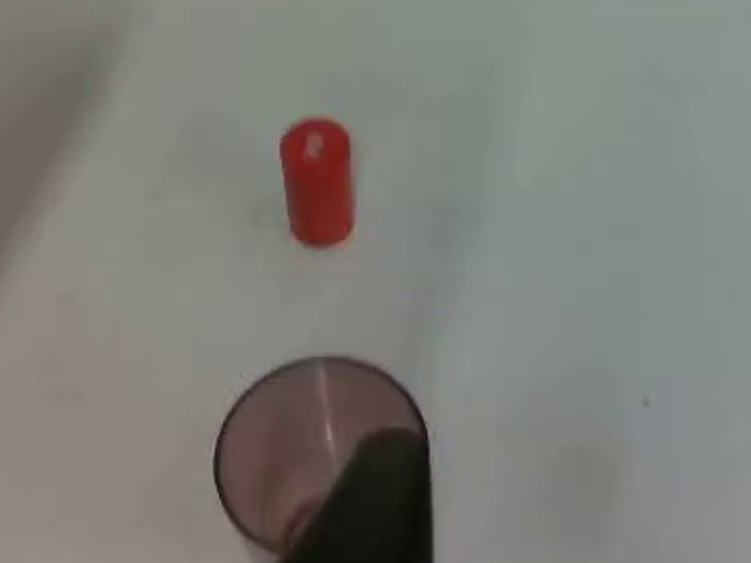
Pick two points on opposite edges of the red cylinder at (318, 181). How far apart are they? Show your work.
Physical span ~ 2.8 cm
Edges: (284, 184), (351, 179)
Span in pixels = sqrt((351 - 284)**2 + (184 - 179)**2) = 67 px
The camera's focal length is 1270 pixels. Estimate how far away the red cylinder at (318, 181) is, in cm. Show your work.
Depth = focal length * physical span / span in pixels = 1270 * 2.8 / 67 = 53.1 cm
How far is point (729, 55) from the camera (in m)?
0.647
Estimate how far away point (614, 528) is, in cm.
50.0
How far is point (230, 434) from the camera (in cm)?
41.5
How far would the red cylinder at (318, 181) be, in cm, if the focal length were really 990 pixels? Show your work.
Depth = focal length * physical span / span in pixels = 990 * 2.8 / 67 = 41.4 cm
